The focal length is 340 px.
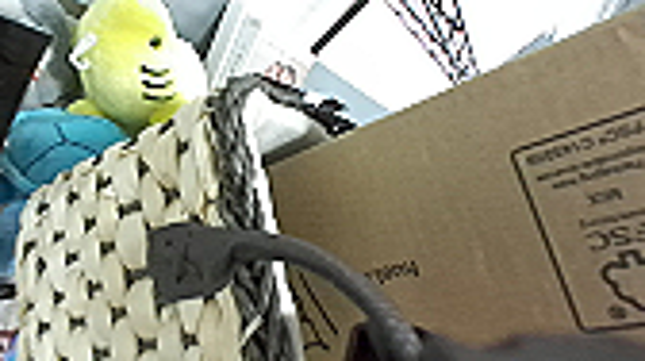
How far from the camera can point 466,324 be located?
0.263 meters

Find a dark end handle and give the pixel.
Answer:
[320,259]

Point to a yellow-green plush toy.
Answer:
(140,63)

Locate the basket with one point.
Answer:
(124, 259)
